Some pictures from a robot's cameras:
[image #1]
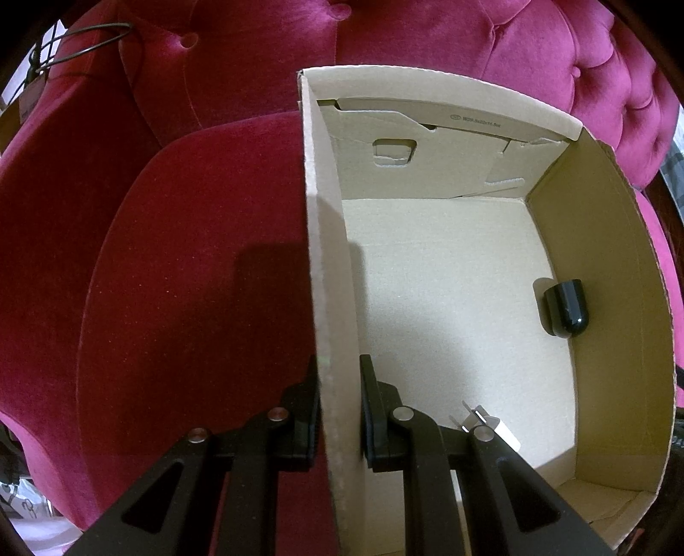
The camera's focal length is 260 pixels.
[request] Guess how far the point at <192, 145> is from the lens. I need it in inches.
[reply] About 10.5 inches
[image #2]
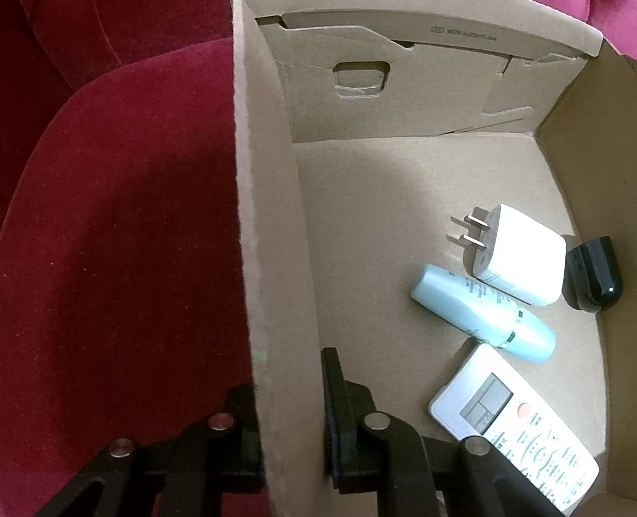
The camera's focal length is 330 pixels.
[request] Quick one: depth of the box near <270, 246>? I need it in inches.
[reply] About 2.8 inches
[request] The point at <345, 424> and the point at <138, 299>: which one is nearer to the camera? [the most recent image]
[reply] The point at <345, 424>
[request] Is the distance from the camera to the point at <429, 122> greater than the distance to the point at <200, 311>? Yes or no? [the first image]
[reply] No
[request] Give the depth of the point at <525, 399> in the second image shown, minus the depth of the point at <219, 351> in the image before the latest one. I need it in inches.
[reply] -1.4 inches
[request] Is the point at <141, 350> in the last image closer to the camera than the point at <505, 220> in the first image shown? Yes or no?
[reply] Yes
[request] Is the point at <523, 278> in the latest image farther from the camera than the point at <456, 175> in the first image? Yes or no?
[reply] No
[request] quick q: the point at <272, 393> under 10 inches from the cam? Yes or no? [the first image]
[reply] Yes
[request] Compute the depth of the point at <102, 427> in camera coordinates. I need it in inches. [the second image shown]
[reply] About 5.5 inches
